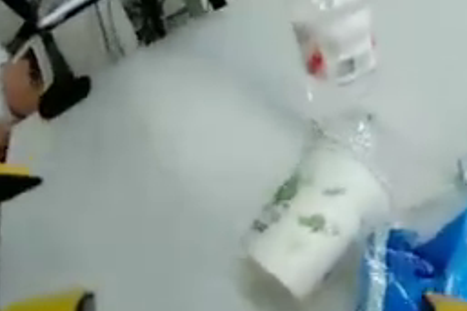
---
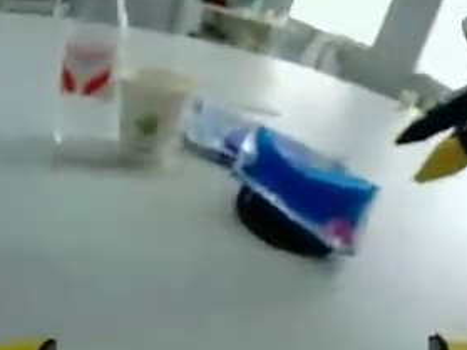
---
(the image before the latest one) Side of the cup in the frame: right.
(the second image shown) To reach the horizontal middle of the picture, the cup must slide right.
